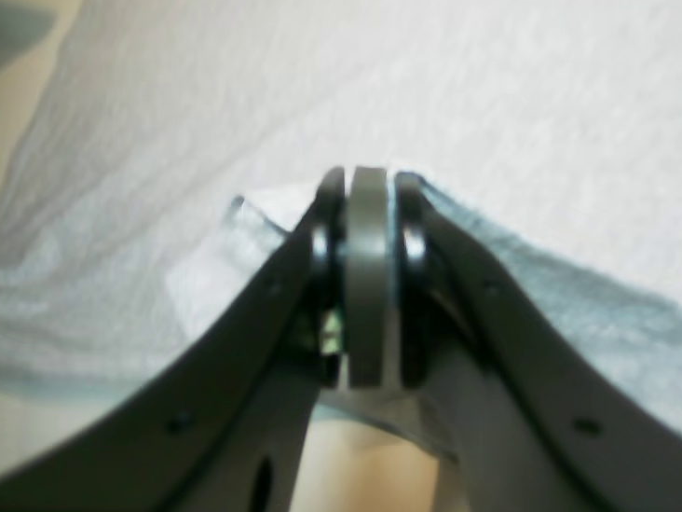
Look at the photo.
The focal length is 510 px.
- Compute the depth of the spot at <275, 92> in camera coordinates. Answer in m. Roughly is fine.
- about 0.34m
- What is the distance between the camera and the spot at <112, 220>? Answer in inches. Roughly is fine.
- about 16in
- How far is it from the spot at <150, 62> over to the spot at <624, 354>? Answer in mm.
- about 416mm
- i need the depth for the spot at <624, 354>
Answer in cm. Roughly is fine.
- about 18cm
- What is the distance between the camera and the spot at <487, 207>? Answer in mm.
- about 238mm
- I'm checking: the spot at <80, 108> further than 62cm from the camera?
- no
